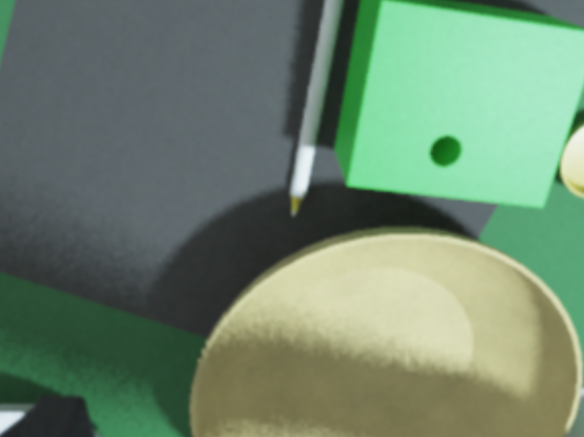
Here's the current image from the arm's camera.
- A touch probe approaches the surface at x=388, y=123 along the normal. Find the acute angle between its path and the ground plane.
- 90°
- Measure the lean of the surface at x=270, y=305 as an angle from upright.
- 54°
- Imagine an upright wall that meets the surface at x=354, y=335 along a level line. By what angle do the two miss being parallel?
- 90°
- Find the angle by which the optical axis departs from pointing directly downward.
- 24°
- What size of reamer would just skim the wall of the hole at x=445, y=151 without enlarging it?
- 18 mm
